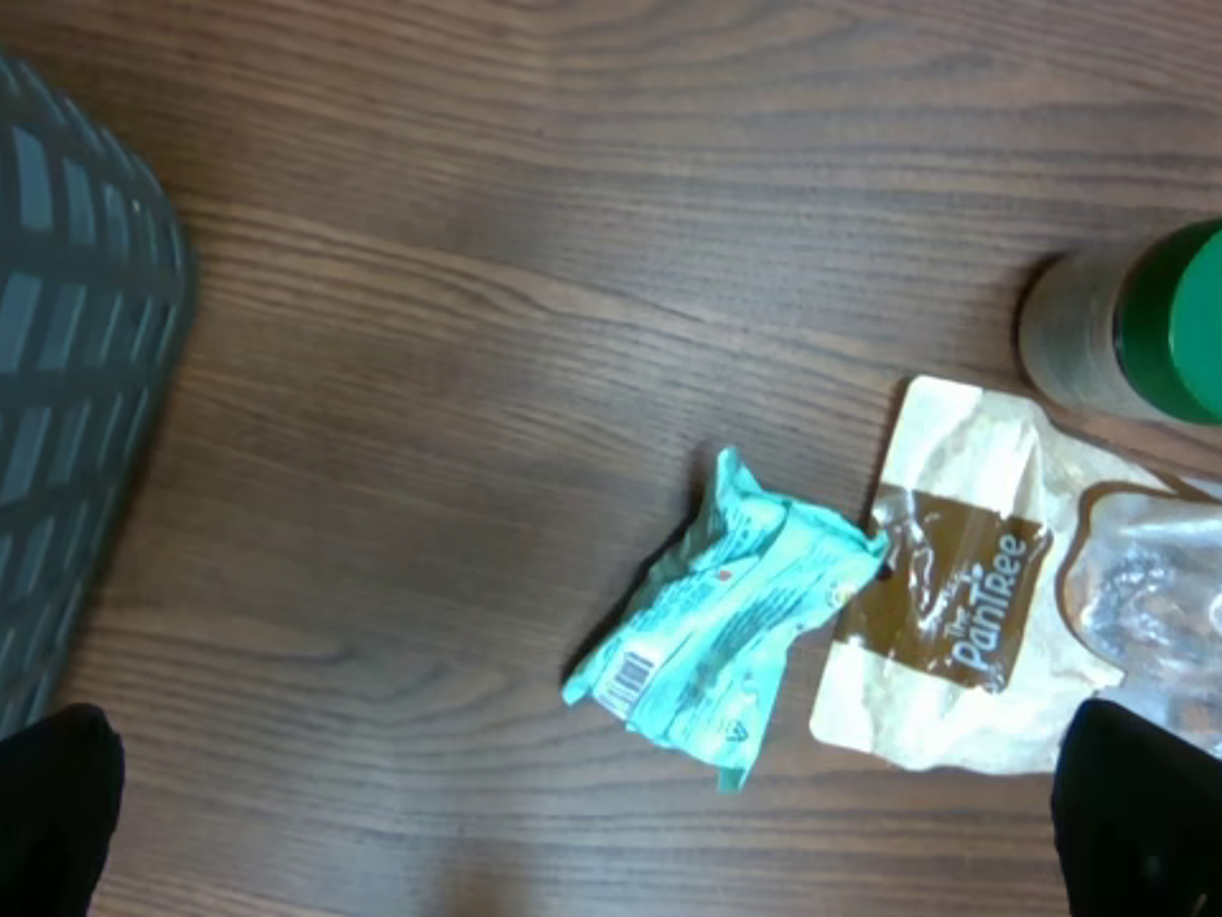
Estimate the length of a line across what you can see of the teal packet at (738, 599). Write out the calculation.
True span ≈ 11.1 cm
Endpoints: (650, 740), (799, 503)
Apparent span = √((799 − 650)² + (740 − 503)²) = 280 px
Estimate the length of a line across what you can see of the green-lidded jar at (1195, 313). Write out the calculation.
True span ≈ 6.1 cm
Endpoints: (1195, 225), (1195, 421)
Apparent span = 421 − 225 = 196 px
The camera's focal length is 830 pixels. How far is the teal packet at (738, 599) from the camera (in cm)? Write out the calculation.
Distance = focal length × true span ÷ apparent span = 830 × 11.1 ÷ 280 = 32.9 cm
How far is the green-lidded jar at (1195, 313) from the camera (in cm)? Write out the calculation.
Distance = focal length × true span ÷ apparent span = 830 × 6.1 ÷ 196 = 25.8 cm
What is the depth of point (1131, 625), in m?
0.32
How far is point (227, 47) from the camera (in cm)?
31.4
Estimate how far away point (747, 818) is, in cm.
35.4
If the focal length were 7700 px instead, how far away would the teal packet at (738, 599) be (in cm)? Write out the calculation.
Distance = focal length × true span ÷ apparent span = 7700 × 11.1 ÷ 280 = 305.2 cm
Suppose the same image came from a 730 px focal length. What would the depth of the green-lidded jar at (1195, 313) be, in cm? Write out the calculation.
Distance = focal length × true span ÷ apparent span = 730 × 6.1 ÷ 196 = 22.7 cm
